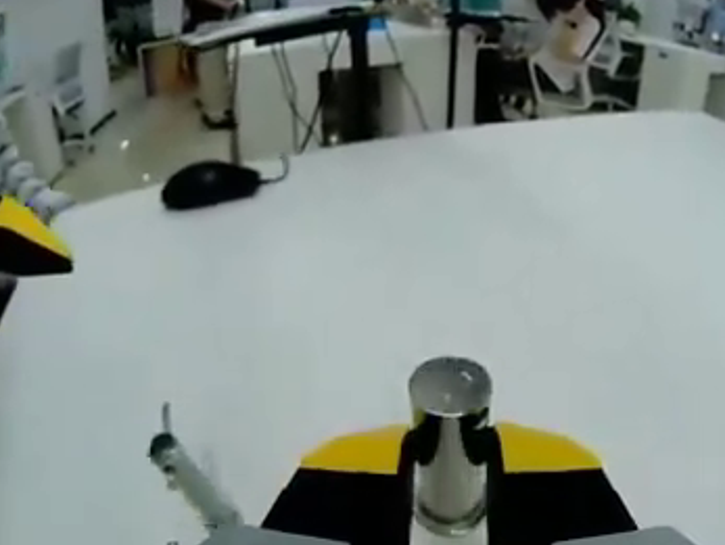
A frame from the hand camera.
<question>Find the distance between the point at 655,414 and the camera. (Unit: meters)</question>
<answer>0.188 m</answer>
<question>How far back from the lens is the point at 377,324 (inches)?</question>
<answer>10.8 in</answer>
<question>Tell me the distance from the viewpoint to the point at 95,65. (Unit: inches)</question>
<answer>141.4 in</answer>
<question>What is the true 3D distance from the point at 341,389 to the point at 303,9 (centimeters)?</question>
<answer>61.9 cm</answer>
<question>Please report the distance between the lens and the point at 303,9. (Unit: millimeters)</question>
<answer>617 mm</answer>
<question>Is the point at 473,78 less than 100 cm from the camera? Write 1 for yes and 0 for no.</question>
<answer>0</answer>
